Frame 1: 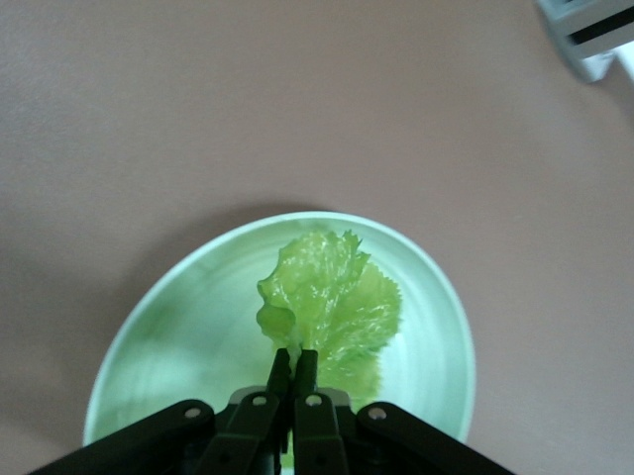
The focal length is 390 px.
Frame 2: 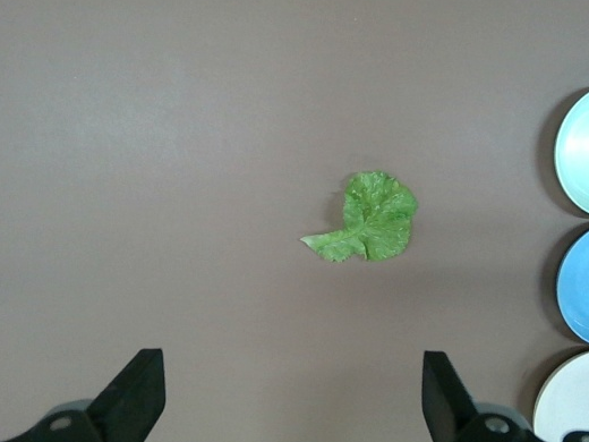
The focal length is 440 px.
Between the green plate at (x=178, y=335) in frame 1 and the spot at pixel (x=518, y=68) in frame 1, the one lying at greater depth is the spot at pixel (x=518, y=68) in frame 1.
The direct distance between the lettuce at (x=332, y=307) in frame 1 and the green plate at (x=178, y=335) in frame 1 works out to 7.2 centimeters.
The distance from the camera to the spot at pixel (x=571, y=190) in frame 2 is 61.5 centimeters.
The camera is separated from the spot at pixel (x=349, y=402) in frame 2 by 67.2 centimeters.
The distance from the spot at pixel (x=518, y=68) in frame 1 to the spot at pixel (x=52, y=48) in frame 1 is 27.1 centimeters.
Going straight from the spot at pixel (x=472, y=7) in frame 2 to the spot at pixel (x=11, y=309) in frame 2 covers 78.6 centimeters.
